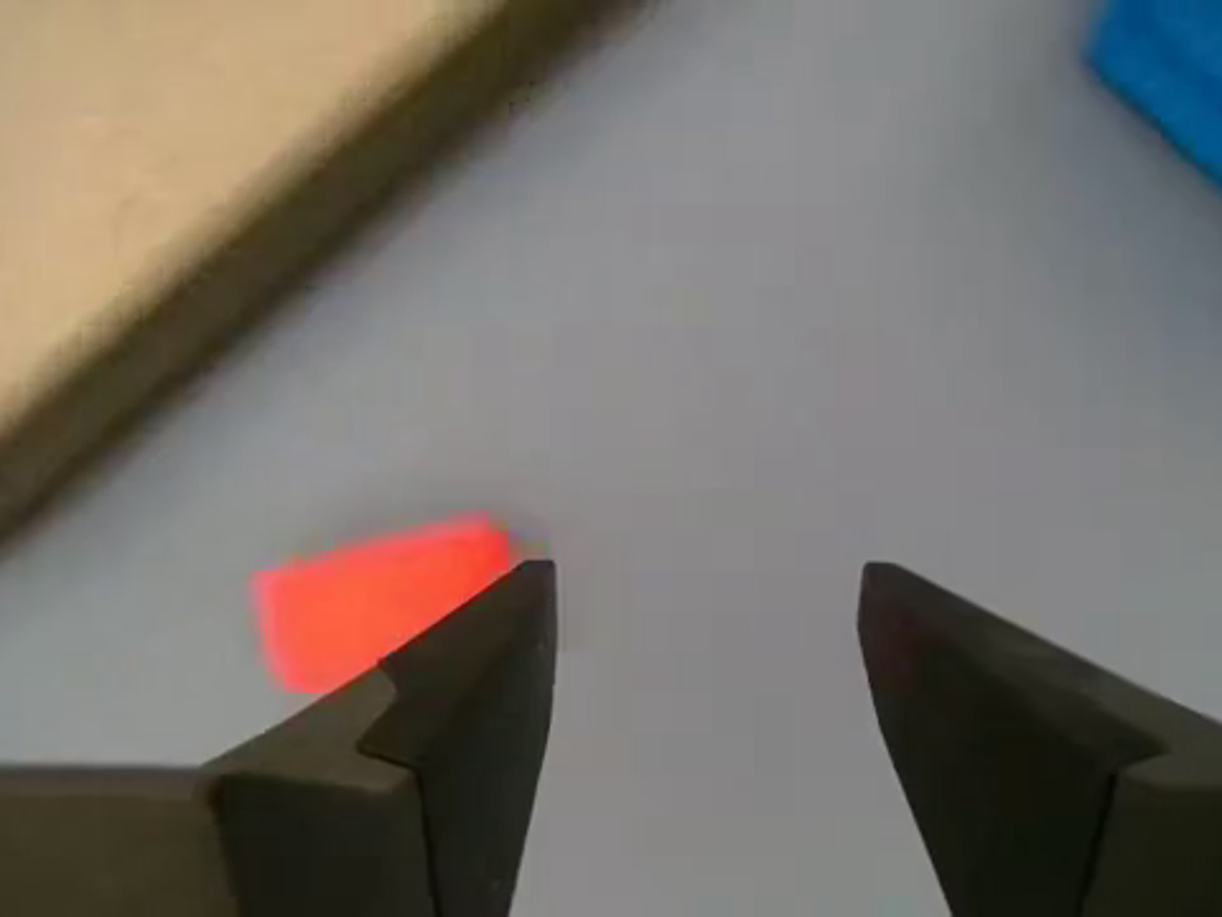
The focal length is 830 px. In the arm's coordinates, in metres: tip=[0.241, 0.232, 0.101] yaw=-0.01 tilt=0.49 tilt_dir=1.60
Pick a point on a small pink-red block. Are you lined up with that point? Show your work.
Small pink-red block: pixel (383, 599)
Spot straight below the gripper: (687, 598)
Gap right in the picture ≈ -0.074 m
Gap up in the picture ≈ 0.000 m
Picture right, in the arm's axes = (cos(yaw), sin(yaw)) = (cos(-0.01), sin(-0.01)) = (1.000, -0.010)
Picture up, in the arm's axes = (-sin(yaw), cos(yaw)) = (0.010, 1.000)
Move = gap right × picture right + gap up × picture up = -0.074 × (1.000, -0.010) + 0.000 × (0.010, 1.000) = (-0.074, 0.001) m
Target = tip + move = (0.241, 0.232) + (-0.074, 0.001) = (0.167, 0.233) m
Distance to move = √((-0.074)² + 0.001²) = 0.074 m
Lined up (within 0.02 m)? 0.074 ≥ 0.02, so no
